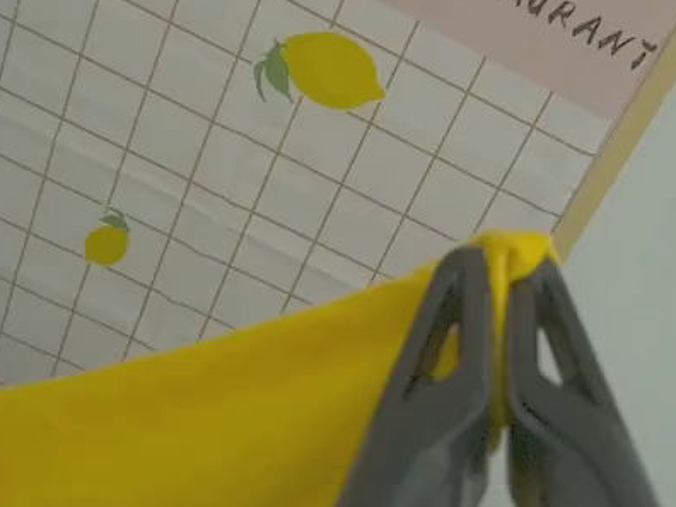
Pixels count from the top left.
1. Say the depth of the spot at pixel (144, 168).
Its depth is about 0.62 meters.
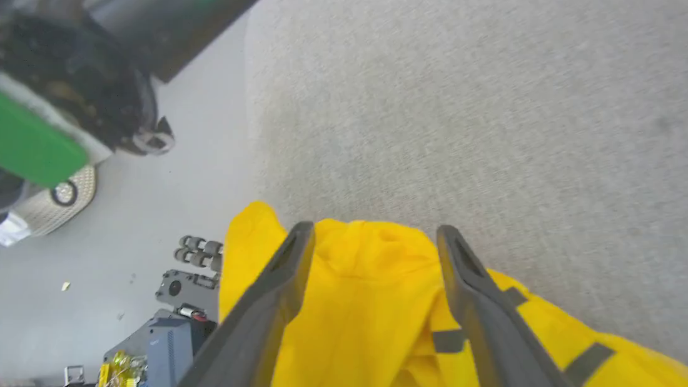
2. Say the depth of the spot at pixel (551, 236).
Its depth is about 0.14 meters.
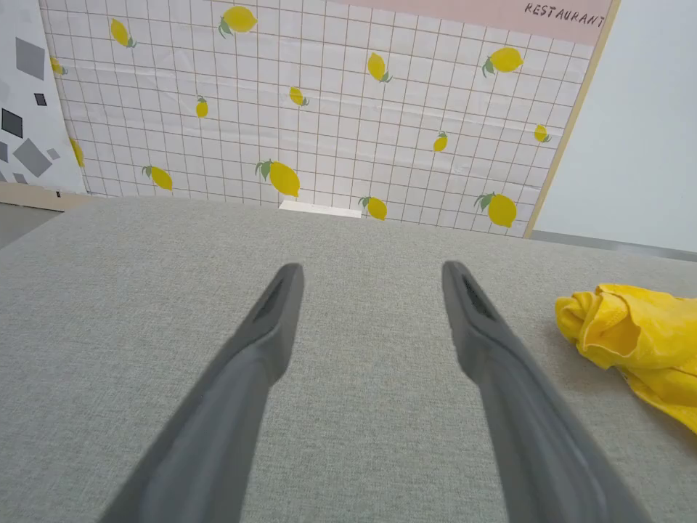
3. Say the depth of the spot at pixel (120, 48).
Its depth is about 0.79 meters.
